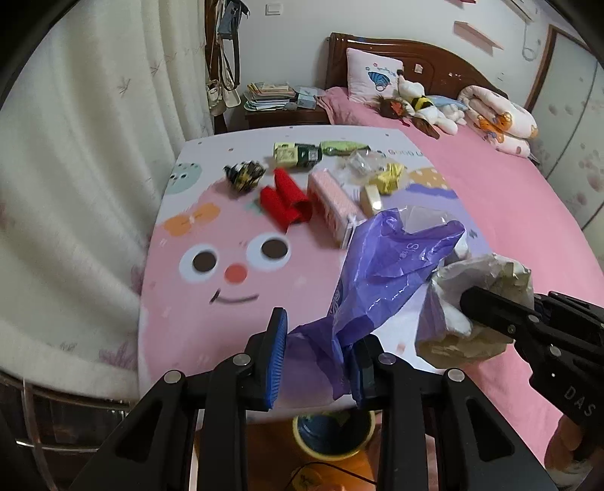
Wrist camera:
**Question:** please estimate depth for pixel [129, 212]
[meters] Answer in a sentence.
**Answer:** Relative to the camera, pixel [129, 212] sits at a depth of 0.378 m.

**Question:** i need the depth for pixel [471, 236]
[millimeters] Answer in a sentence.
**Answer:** The camera sees pixel [471, 236] at a depth of 412 mm.

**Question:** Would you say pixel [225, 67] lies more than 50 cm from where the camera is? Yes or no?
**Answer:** yes

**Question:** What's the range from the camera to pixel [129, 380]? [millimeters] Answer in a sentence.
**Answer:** In this image, the depth of pixel [129, 380] is roughly 240 mm.

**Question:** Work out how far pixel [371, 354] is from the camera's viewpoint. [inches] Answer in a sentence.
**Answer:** Pixel [371, 354] is at a depth of 3.5 in.

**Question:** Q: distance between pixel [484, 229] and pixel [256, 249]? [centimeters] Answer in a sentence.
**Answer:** Taking depth into account, pixel [484, 229] and pixel [256, 249] are 73.1 cm apart.

